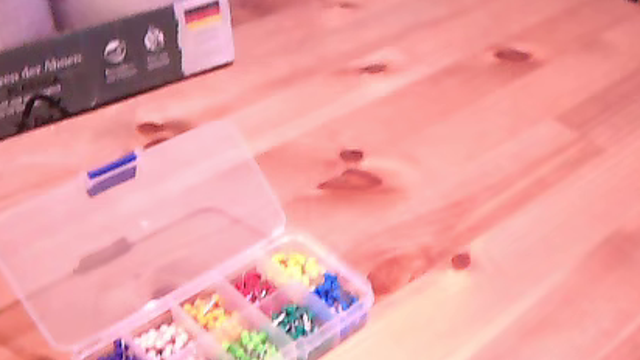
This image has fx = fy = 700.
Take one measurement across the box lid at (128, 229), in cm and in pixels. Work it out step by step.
True size ≈ 12.7 cm
Edge pixels: (17, 293), (251, 159)
Size in pixels = √((251 - 17)² + (293 - 159)²) = 270 px
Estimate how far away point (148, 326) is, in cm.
32.2
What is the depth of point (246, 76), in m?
0.493
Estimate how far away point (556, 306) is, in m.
0.358
